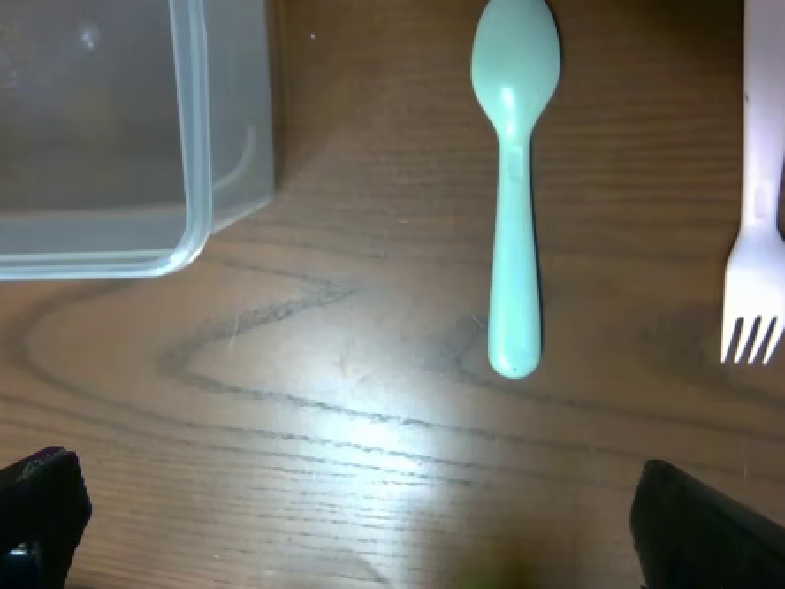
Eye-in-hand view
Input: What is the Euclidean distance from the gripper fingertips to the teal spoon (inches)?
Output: 7.5 inches
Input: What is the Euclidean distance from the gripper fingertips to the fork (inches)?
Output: 8.2 inches
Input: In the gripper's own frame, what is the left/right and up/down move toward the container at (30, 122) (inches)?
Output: left: 6.2 inches and up: 1.2 inches
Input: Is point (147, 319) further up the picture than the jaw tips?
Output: yes
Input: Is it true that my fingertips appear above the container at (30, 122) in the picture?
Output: no
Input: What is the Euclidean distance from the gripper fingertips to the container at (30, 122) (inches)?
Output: 10.5 inches
